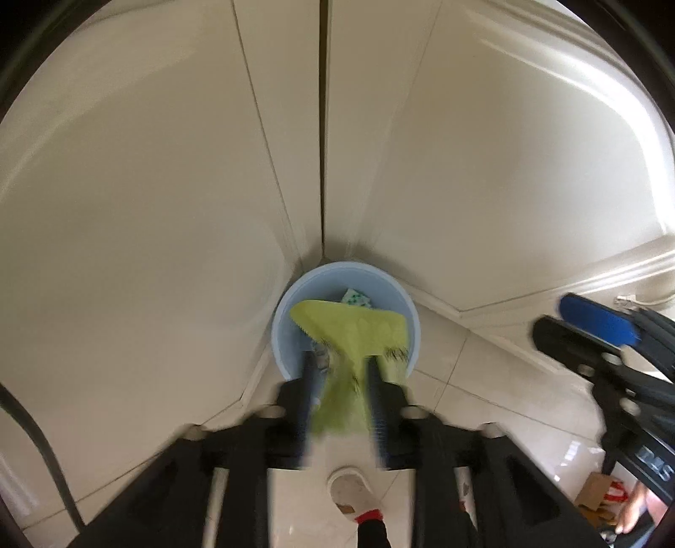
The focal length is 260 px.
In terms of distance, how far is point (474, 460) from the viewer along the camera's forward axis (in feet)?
0.172

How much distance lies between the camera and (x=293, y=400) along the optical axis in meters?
0.081

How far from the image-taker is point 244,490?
42 millimetres

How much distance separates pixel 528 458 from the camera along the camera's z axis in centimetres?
4.4

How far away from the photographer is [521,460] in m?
0.043

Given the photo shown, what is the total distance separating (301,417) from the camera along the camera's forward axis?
2.90 inches

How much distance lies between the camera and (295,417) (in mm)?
73
